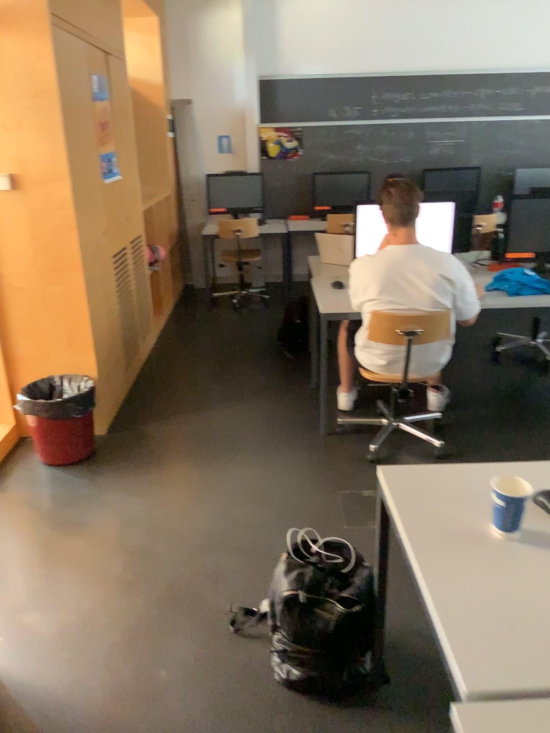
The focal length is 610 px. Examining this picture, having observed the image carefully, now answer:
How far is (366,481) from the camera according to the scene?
9.59 feet

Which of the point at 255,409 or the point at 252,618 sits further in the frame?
the point at 255,409

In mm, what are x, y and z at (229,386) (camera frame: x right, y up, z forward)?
(-294, -185, 4016)

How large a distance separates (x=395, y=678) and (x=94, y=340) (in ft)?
7.36

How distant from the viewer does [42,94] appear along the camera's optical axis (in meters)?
2.89

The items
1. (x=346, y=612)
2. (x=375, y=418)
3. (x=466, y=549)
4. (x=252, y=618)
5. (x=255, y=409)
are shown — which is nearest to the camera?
(x=466, y=549)

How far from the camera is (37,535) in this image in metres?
2.55

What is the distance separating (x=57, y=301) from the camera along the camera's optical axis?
10.5ft

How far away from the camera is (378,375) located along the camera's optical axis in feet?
9.82

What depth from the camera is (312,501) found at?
108 inches

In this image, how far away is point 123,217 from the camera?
4051mm

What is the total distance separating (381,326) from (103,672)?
1802mm

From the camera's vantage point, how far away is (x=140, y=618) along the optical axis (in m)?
2.09

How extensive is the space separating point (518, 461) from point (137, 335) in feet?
9.01

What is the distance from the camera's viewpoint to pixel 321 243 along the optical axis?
4.04m

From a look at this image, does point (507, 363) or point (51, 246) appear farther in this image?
point (507, 363)

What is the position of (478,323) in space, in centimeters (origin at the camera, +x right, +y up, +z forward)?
(143, 24, 428)

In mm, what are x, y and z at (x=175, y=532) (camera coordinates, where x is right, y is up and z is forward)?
(-414, -728, 2549)

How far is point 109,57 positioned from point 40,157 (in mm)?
1036

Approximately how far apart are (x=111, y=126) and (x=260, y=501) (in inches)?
97.4

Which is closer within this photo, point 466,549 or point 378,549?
point 466,549

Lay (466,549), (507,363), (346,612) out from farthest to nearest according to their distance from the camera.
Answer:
(507,363), (346,612), (466,549)

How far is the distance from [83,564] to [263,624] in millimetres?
795
